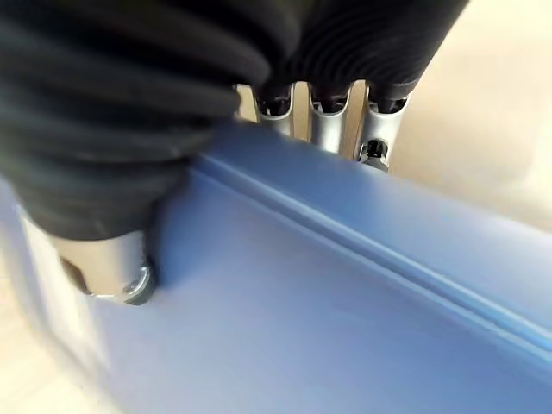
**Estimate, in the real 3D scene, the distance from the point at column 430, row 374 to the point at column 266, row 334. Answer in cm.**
4.9 cm

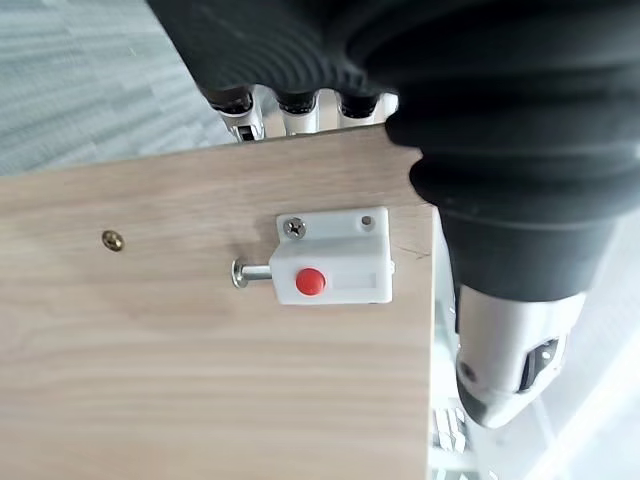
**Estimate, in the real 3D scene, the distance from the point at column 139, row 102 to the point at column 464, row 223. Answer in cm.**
130.3 cm

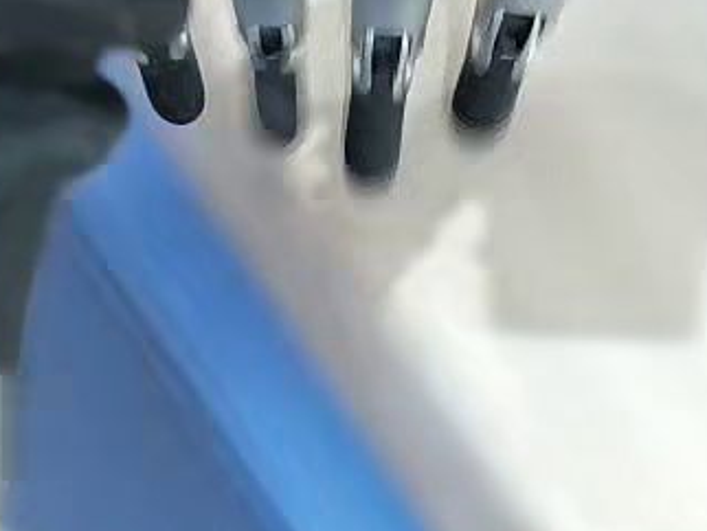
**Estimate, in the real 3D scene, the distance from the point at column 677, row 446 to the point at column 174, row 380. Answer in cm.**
14.9 cm

